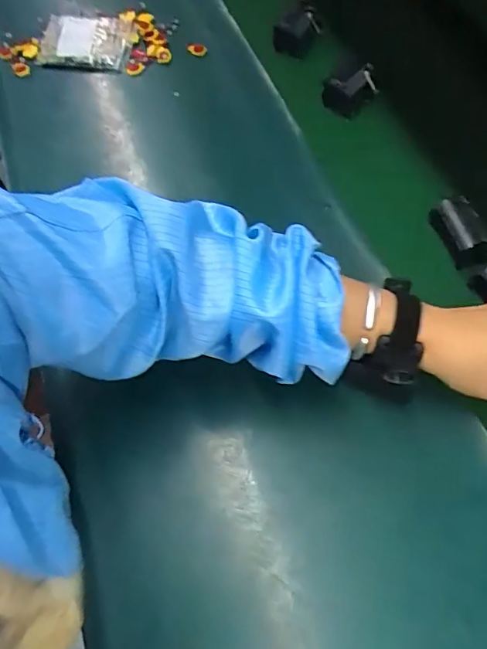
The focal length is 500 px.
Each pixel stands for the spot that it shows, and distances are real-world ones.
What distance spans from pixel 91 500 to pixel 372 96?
23.36 inches

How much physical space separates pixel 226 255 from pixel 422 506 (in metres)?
0.256

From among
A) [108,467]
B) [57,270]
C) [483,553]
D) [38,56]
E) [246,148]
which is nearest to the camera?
[57,270]

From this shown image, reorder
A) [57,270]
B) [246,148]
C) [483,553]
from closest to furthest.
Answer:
1. [57,270]
2. [483,553]
3. [246,148]

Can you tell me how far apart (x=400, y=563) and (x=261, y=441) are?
0.143m

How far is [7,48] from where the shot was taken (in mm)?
752

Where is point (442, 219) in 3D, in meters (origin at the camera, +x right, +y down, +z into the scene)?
(0.210, -0.111, 0.526)

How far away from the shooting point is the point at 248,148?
0.654m

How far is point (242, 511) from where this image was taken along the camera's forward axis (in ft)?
1.368

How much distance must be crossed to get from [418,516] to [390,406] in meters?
0.091

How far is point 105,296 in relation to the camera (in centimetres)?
30.1

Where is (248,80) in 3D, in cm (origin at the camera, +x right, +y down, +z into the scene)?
(0.7, -33.4, 68.4)

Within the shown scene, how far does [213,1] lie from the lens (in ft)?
2.779

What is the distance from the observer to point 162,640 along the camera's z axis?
1.222 feet

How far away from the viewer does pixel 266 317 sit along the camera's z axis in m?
0.335

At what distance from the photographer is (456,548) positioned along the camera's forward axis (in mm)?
386

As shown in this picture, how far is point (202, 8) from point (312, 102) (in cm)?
34.3

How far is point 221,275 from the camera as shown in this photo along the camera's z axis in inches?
13.90

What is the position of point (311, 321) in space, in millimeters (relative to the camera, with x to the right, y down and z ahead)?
(47, -2, 350)

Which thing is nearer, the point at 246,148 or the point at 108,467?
the point at 108,467

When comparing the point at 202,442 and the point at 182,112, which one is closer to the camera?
the point at 202,442

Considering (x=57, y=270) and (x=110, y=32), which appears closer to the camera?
(x=57, y=270)

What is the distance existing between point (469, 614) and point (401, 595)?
0.158 ft
